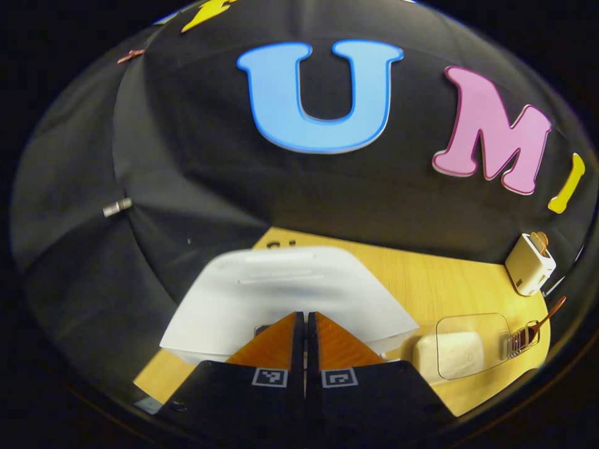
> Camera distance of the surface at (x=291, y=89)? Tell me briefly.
Measured from the camera, the surface at (x=291, y=89) is 32.3 centimeters away.
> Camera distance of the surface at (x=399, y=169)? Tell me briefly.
Measured from the camera, the surface at (x=399, y=169) is 38.3 centimeters away.
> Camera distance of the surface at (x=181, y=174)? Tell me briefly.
Measured from the camera, the surface at (x=181, y=174) is 57.5 centimeters away.
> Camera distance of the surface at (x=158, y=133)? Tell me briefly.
Measured from the camera, the surface at (x=158, y=133) is 46.4 centimeters away.
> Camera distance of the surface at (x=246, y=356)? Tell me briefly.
Measured from the camera, the surface at (x=246, y=356) is 8.2 centimeters away.
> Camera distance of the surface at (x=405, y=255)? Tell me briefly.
Measured from the camera, the surface at (x=405, y=255) is 58.6 centimeters away.
